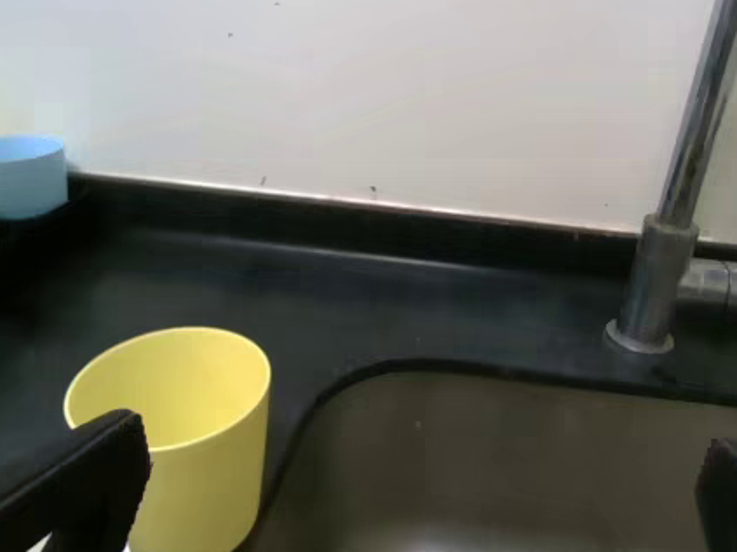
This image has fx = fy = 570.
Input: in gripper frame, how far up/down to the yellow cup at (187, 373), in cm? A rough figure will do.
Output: 10cm down
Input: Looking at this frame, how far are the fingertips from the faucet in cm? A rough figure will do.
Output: About 34cm
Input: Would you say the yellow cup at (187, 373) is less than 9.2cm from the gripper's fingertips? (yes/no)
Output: No
